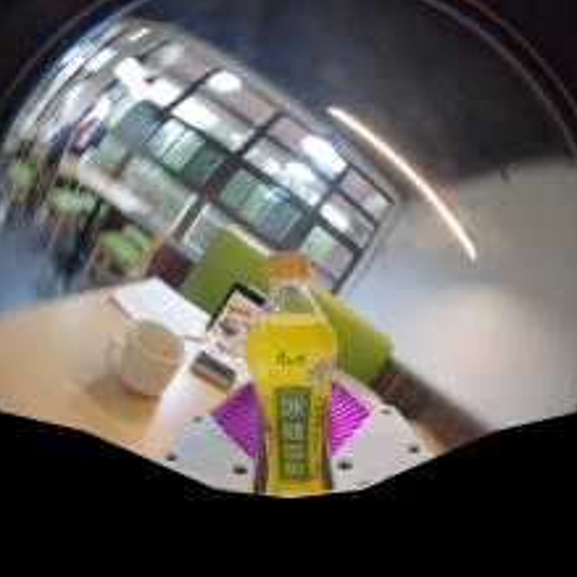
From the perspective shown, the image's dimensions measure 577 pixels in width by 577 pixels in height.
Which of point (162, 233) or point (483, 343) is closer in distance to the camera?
point (483, 343)

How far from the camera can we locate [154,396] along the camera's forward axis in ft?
0.77

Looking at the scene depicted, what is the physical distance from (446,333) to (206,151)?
3.33 metres

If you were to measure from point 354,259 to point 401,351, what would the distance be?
1949 millimetres

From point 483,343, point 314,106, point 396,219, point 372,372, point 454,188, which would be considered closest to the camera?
point 483,343

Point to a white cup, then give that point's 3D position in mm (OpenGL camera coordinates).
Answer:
[148, 357], at (-145, -71, -199)

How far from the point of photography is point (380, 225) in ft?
10.47

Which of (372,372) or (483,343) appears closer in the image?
(483,343)

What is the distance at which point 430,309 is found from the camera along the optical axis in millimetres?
1528

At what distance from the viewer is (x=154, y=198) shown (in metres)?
2.53

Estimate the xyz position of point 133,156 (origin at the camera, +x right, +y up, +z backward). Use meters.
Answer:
(-2.186, 1.843, -2.229)

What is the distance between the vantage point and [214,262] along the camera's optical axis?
107.1cm

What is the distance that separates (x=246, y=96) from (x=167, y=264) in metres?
2.69

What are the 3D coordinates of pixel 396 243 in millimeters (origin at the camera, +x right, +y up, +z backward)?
(1358, 565, -2641)

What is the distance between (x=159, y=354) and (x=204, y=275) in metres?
0.86

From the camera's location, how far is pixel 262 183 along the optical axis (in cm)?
282.3

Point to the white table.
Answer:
(75, 364)

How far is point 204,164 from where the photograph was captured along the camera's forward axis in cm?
260.3

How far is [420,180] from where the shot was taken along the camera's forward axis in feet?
3.27
